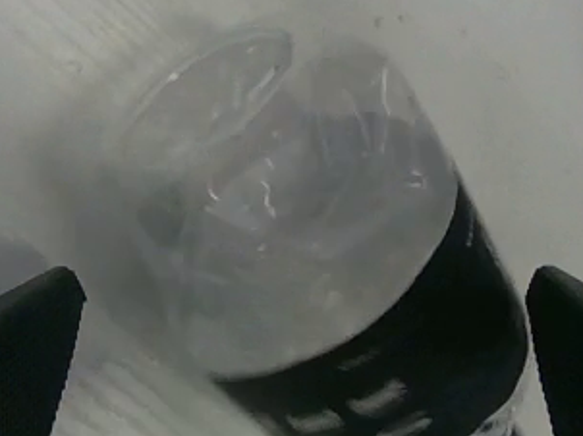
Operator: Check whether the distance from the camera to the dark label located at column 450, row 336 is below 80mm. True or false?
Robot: False.
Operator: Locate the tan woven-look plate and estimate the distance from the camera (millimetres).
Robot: Not in view.
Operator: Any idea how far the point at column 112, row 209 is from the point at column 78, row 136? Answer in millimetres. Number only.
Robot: 17
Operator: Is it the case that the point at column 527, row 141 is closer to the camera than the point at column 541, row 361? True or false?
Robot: False.
